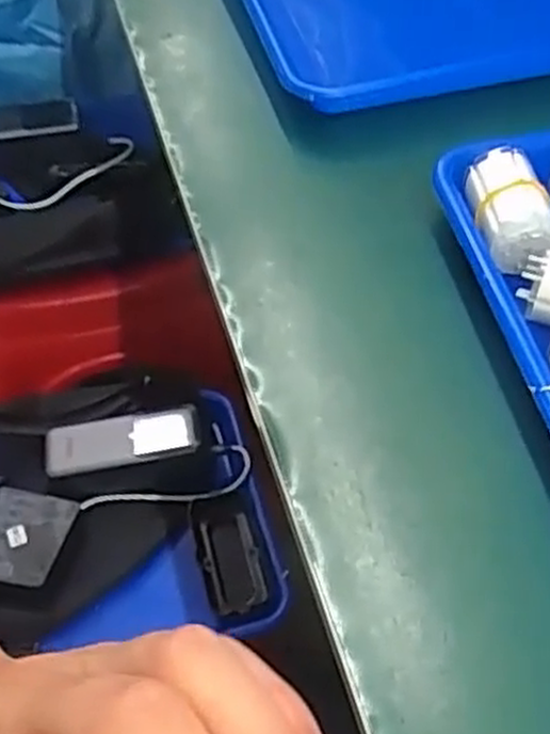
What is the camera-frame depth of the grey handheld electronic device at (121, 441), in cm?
71.1
